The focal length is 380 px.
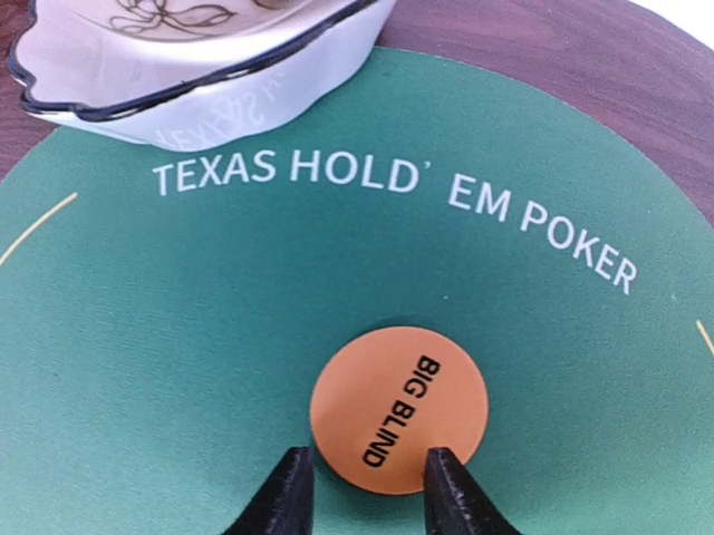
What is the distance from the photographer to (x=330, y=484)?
0.10m

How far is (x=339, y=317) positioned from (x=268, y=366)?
2.5cm

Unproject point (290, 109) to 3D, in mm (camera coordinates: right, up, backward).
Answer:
(-21, 45, -103)

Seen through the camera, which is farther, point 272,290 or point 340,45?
point 272,290

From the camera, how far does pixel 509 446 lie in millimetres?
99

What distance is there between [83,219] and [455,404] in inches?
5.44

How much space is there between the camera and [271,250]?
108 mm

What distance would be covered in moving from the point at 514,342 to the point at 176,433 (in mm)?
106

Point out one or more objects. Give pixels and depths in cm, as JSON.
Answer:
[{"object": "green mat", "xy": [169, 336], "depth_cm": 10.4}]

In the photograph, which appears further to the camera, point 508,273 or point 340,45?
point 508,273

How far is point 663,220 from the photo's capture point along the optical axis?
0.356 feet

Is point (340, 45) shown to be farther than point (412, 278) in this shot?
No

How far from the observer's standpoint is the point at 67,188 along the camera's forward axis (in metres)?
0.11

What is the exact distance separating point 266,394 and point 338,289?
0.04m

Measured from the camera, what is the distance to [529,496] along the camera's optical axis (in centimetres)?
9.6

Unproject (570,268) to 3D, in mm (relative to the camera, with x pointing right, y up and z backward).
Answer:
(65, -1, -106)

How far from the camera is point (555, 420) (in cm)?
10.0

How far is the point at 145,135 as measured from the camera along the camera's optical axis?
3.43 inches
